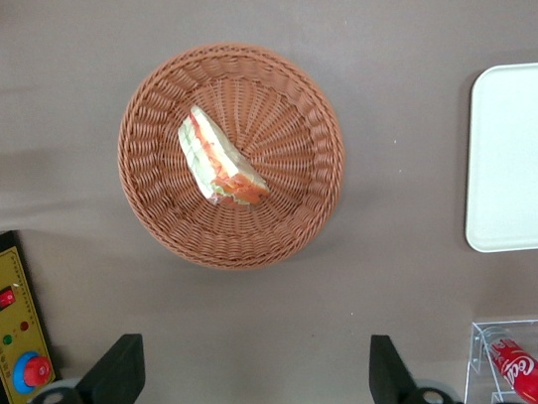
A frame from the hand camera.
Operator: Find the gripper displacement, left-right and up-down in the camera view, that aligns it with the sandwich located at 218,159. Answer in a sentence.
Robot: Shift it 6.6 centimetres to the left and 7.2 centimetres up.
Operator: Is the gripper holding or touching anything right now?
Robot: No, the gripper's dark fingers are open and not holding or touching anything.
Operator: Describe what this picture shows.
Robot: Seen from above, a wrapped sandwich sits in a round brown woven basket on a grey surface, with a white tray, a red bottle in a clear container, a yellow control box with buttons and two dark gripper fingers around the edges.
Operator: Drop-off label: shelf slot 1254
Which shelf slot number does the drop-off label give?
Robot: The label gives shelf slot 1254.
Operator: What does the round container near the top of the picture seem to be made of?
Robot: It seems to be made of woven wicker or a similar woven material.
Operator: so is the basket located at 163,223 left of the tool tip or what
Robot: yes
